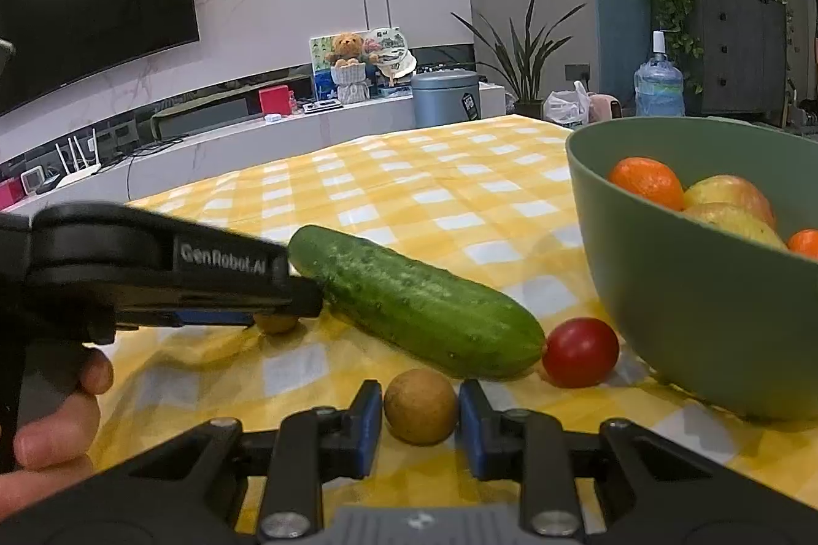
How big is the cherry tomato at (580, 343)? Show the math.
Real size ≈ 2.7 cm
Endpoints: (580, 316), (580, 388)
Size in the image = 388 − 316 = 72 px
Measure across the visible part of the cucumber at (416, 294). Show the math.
Real size ≈ 3.7 cm
Endpoints: (396, 348), (429, 264)
Size in the image = √((429 − 396)² + (348 − 264)²) = 90 px
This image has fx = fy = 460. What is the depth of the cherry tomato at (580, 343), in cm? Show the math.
Depth = focal length × real size ÷ size in the image = 460 × 2.7 ÷ 72 = 17.2 cm
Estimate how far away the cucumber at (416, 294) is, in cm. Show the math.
Depth = focal length × real size ÷ size in the image = 460 × 3.7 ÷ 90 = 18.9 cm
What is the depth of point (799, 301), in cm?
8.7
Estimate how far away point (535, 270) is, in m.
0.246
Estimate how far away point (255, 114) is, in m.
1.735
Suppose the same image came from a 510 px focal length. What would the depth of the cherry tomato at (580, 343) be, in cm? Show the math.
Depth = focal length × real size ÷ size in the image = 510 × 2.7 ÷ 72 = 19.1 cm
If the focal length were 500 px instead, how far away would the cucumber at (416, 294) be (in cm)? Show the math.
Depth = focal length × real size ÷ size in the image = 500 × 3.7 ÷ 90 = 20.6 cm
